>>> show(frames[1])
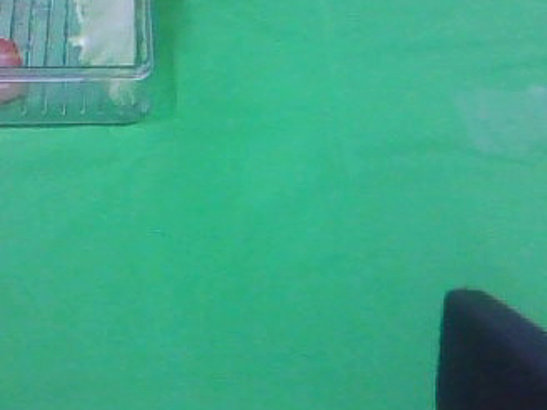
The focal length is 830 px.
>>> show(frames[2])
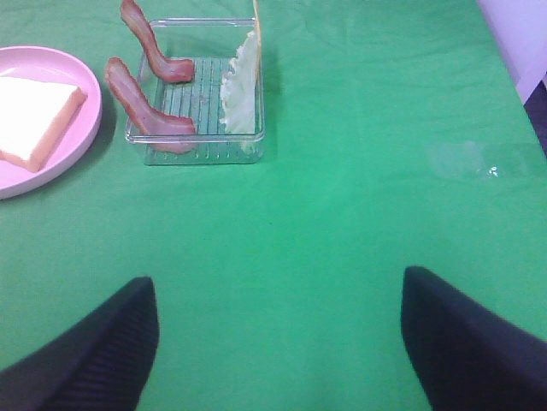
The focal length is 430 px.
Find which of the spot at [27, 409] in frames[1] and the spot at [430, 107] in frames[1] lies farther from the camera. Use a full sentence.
Between the spot at [430, 107] in frames[1] and the spot at [27, 409] in frames[1], the one that lies farther from the camera is the spot at [430, 107] in frames[1].

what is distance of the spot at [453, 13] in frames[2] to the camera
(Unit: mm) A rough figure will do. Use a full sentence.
The estimated depth of the spot at [453, 13] in frames[2] from the camera is 611mm.

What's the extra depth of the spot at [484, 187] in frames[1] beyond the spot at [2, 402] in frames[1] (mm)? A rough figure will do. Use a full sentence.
Seen from the camera, the spot at [484, 187] in frames[1] lies further off than the spot at [2, 402] in frames[1] by about 105mm.

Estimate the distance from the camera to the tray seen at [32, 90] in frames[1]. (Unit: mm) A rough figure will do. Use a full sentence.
The tray seen at [32, 90] in frames[1] has a depth from the camera of 435mm.

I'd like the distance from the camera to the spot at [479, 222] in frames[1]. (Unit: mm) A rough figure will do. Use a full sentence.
The spot at [479, 222] in frames[1] has a depth from the camera of 448mm.

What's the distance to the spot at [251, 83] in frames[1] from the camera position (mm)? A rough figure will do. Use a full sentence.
From where the picture was taken, the spot at [251, 83] in frames[1] is about 485mm away.

